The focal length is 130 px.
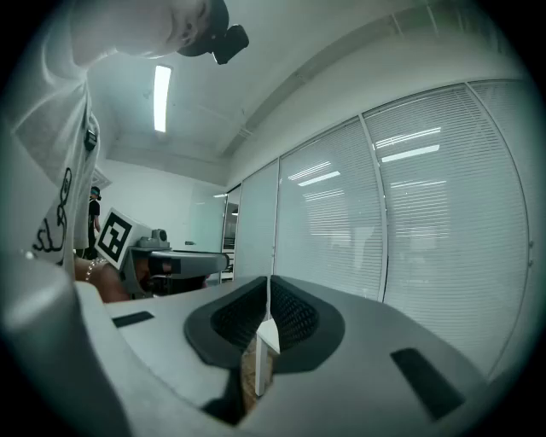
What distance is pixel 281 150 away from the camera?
167.7 cm

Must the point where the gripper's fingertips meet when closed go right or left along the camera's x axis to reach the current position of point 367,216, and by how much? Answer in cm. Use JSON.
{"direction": "right", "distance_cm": 69.9}

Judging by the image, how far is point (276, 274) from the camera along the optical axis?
140.4 centimetres

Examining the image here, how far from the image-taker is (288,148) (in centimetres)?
156.4

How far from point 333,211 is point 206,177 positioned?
2953 mm

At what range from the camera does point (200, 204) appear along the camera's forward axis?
269.3cm

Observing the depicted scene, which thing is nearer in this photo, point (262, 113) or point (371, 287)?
point (371, 287)

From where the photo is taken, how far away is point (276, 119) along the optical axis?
1906mm

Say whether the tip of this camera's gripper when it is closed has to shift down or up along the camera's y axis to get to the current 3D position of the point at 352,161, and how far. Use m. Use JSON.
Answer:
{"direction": "up", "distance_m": 0.515}

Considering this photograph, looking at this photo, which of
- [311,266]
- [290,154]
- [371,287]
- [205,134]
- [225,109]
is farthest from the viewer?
[205,134]

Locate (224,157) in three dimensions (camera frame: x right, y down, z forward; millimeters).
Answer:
(-1317, -1574, 3201)

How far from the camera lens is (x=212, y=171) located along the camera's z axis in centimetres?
298.9

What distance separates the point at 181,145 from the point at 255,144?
1944mm

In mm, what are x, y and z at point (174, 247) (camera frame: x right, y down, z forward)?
(-2017, 644, 2215)

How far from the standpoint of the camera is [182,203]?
8.028 ft

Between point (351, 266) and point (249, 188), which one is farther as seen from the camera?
point (249, 188)

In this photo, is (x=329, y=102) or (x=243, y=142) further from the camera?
(x=243, y=142)

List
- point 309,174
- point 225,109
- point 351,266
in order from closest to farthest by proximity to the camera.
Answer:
point 351,266
point 309,174
point 225,109

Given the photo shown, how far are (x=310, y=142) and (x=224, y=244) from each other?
2.65 metres

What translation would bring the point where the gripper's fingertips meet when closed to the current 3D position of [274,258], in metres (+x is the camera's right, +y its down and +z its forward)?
(0.016, 0.449, 1.366)

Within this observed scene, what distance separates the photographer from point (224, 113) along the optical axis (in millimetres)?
2000

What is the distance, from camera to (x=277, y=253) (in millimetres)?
1451

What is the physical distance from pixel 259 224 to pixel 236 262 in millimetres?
888

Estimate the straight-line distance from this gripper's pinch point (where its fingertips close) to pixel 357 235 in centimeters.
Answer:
99.5

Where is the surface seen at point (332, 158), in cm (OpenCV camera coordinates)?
(56.2, -54.7, 111.2)

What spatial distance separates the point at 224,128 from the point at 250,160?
1.02m

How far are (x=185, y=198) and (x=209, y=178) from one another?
75.9cm
